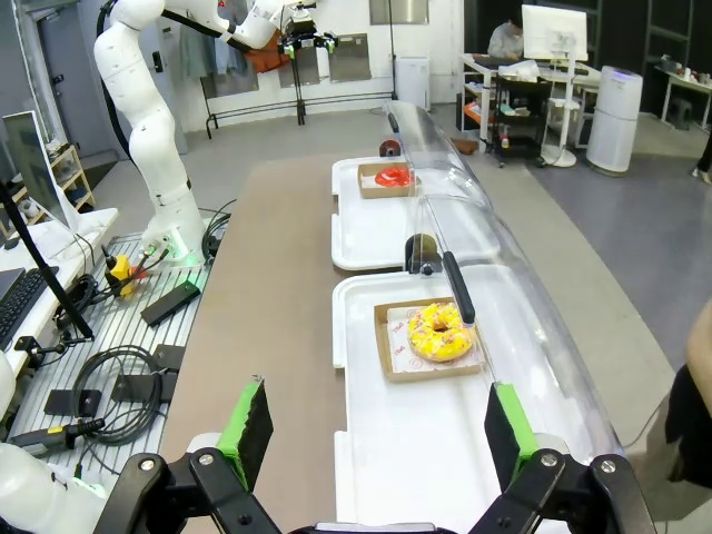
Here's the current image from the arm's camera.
Estimate how far from the lens the surface at (429,498) is.

About 39.2 cm.

Say how far the yellow donut @ (439,332) is from the surface at (510,277).

Looks like 17.2 cm.

Compared with the surface at (651,339), is the surface at (510,277) farther from the camera? Write 1 for yes and 0 for no.

0

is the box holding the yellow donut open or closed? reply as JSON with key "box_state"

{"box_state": "open"}

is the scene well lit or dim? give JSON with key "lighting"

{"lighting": "well lit"}

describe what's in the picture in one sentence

A gripper with green-lined black fingers faces a table with white trays under clear covers, one holding a yellow sprinkled donut in a cardboard box, with a white robot arm and a lab space behind.

What's the camera depth reading for the yellow donut @ (439,332)?

55.0 cm from the camera.

